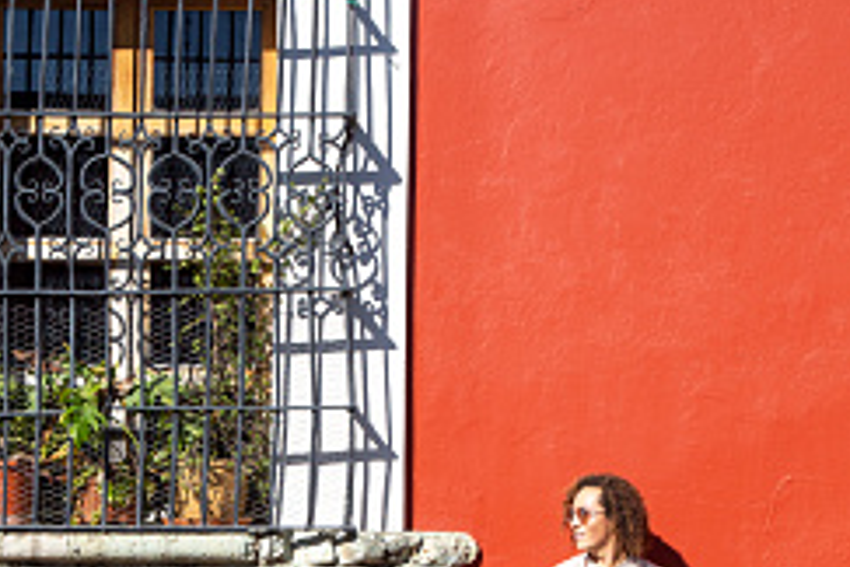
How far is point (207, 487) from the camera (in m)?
6.211
